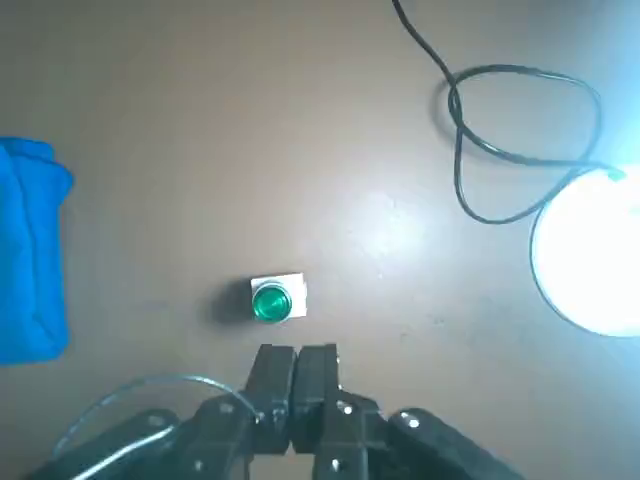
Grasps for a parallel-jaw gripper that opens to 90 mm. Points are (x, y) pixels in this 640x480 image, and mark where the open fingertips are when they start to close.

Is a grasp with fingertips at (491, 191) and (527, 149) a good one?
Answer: No

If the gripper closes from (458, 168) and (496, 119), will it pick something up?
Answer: Yes

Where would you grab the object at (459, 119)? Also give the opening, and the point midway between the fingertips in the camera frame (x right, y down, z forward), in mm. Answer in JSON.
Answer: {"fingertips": [[466, 159], [489, 128]], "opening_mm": 31, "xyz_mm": [126, -81, 314]}

